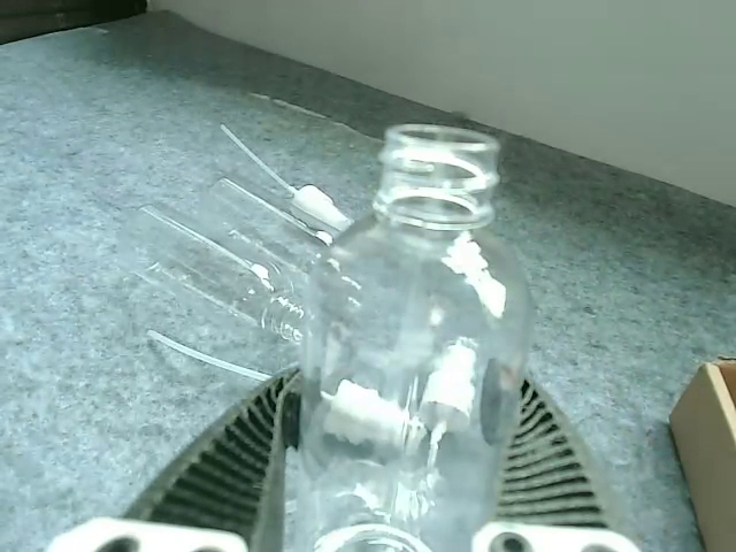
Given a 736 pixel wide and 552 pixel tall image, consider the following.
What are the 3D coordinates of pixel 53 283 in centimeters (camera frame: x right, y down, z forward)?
(-18.0, 0.4, 28.5)

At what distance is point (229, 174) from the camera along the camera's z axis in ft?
1.26

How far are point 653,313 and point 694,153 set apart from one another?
0.17 metres

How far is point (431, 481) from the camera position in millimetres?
106

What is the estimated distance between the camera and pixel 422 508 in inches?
4.29

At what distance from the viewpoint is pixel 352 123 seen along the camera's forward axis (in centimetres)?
46.2

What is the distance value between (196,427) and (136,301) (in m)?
0.09

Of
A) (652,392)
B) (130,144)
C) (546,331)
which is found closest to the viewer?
(652,392)

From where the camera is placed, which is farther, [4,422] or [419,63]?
[419,63]

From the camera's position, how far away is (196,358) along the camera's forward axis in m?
0.25

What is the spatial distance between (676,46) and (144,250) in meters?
0.38

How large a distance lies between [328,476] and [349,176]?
0.31m

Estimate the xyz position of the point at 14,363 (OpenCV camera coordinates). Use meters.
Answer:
(-0.172, 0.041, 0.243)

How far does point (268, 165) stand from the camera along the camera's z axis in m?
0.40

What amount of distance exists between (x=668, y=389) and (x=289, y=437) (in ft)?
0.74

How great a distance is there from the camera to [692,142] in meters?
0.39

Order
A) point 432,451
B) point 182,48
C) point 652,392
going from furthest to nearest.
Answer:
point 182,48, point 652,392, point 432,451

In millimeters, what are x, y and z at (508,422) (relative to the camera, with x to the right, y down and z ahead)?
(25, 29, 103)

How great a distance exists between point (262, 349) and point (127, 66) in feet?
1.37

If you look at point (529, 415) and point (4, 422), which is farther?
point (4, 422)

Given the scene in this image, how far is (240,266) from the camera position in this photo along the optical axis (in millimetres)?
307

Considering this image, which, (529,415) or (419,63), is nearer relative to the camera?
(529,415)

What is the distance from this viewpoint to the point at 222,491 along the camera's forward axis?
0.09 meters
